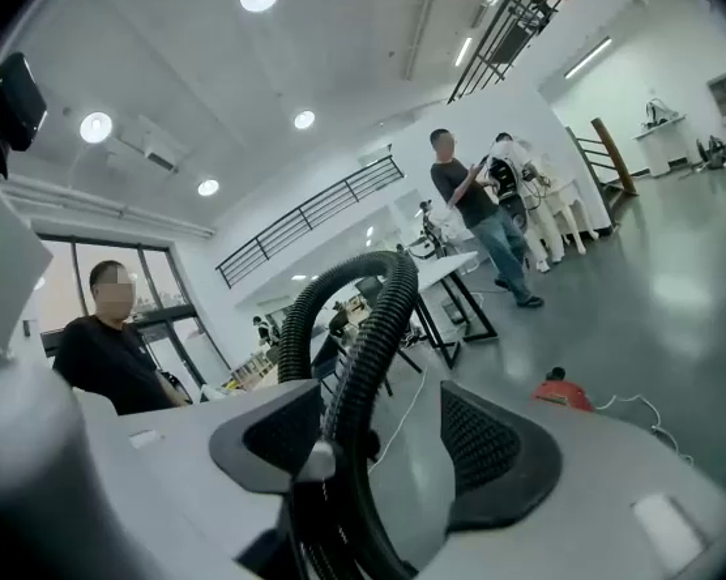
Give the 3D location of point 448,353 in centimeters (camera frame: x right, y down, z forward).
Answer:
(69.8, 52.7, 150.3)

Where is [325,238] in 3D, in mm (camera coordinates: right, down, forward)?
(-1042, -1425, 5353)

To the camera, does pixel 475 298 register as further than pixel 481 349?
Yes

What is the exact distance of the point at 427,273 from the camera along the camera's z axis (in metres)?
1.61

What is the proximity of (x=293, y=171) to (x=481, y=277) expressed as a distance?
5.72 m

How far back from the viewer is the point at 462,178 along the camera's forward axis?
4.769 feet

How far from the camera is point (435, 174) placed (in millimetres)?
1528

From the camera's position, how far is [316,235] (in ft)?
17.55

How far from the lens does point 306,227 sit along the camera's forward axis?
5371 millimetres

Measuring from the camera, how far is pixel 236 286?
211.52 inches

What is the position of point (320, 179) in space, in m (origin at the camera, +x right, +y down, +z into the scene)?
(-1.288, -3.246, 5.331)

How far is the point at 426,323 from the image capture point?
1.85 metres

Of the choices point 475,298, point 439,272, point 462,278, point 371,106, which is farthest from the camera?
point 371,106

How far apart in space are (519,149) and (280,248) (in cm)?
562.0

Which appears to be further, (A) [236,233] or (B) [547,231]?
(A) [236,233]

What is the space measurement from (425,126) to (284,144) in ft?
12.48

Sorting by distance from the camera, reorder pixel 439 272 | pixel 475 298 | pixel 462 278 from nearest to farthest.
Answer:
pixel 439 272, pixel 475 298, pixel 462 278

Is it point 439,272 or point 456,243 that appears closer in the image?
point 439,272

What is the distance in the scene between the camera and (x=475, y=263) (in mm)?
3457

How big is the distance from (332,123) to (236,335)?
6.58 metres

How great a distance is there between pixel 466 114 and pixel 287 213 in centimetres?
489.0

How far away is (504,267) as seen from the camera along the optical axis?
1490 mm

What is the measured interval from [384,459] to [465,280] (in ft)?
9.89
